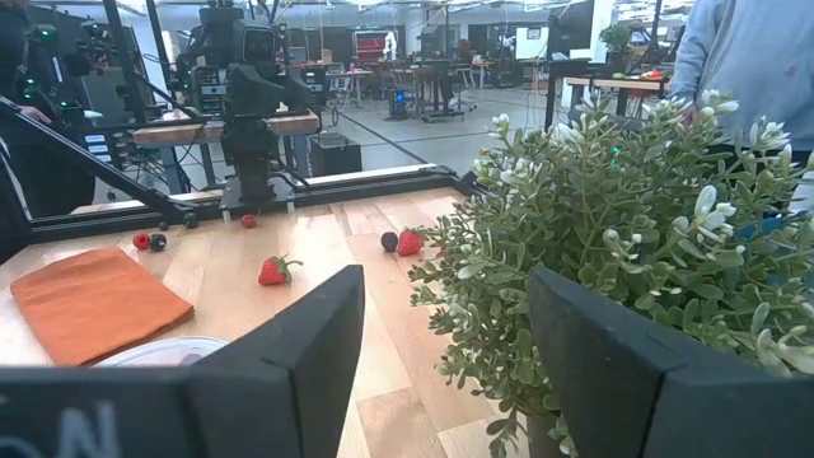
1. Could you estimate how far the red strawberry at (405, 249) is from the fingertips of the gripper? (in centimetres) Round it. Say it as you would aloud.
forty-three centimetres
